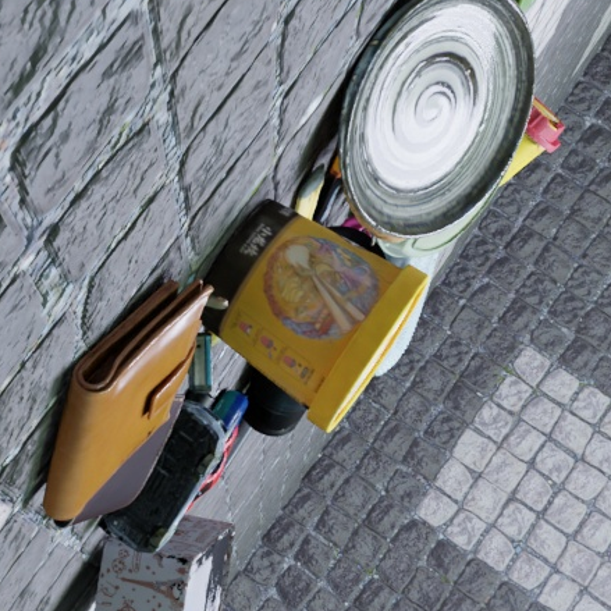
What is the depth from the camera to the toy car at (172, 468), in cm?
93.1
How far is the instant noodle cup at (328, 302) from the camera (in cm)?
81.4
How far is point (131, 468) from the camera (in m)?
0.834
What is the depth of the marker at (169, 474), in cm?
96.9
